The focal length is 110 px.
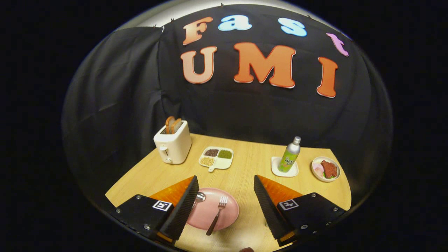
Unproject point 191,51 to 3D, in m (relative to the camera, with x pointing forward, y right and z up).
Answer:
(0.593, -0.247, 0.639)

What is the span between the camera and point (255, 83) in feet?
1.959

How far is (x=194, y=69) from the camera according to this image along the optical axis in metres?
0.676

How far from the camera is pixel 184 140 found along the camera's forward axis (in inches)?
21.17

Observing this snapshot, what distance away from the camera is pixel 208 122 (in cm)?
86.7

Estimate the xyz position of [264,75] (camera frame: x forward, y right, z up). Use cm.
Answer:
(55.0, 21.0, 35.5)

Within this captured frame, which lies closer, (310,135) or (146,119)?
(310,135)

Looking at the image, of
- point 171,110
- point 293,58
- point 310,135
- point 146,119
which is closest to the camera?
point 293,58

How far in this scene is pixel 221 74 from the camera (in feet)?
2.070

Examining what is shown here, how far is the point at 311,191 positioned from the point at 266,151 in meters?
0.371

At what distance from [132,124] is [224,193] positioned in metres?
0.898

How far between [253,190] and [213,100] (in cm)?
65.1

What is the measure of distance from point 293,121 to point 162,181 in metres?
0.800

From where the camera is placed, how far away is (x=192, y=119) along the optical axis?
917 millimetres

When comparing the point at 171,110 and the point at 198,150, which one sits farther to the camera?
the point at 171,110

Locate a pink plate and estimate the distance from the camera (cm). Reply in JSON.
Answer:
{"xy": [224, 213], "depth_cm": 28.1}

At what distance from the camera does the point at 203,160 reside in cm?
54.0

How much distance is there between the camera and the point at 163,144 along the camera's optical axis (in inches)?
16.98

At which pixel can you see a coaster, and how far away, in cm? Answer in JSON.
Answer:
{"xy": [292, 173], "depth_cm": 43.3}
